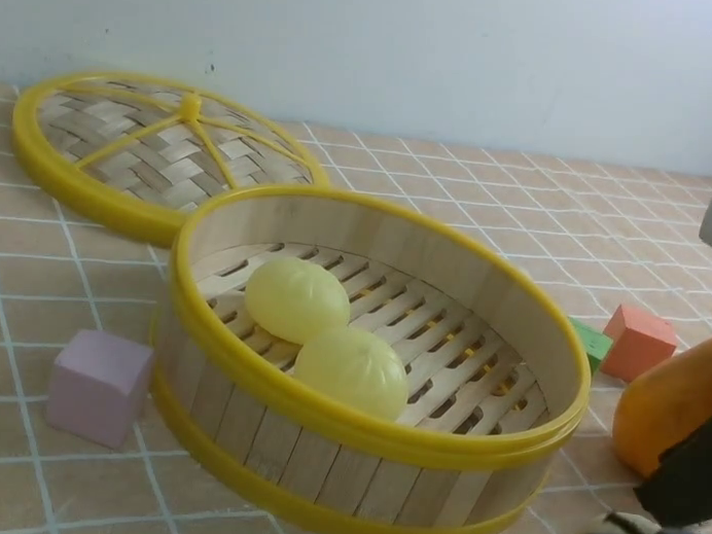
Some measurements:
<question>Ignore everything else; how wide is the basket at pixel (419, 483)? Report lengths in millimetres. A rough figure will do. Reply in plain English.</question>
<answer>roughly 190 millimetres</answer>
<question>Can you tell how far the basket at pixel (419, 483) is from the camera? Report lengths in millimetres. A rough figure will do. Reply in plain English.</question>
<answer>Around 391 millimetres.</answer>
